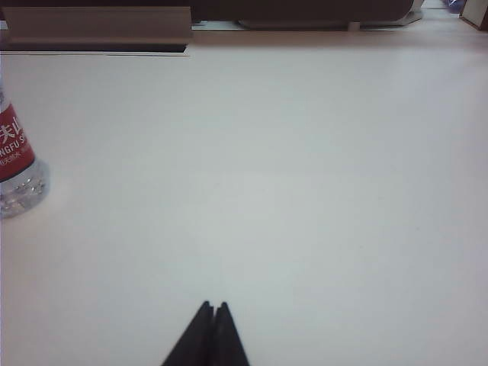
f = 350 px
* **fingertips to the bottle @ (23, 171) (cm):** 23.0
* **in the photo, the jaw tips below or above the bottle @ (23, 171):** below
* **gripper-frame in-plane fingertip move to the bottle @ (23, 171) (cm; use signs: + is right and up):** [-16.1, -4.7]
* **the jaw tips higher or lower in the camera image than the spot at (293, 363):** higher
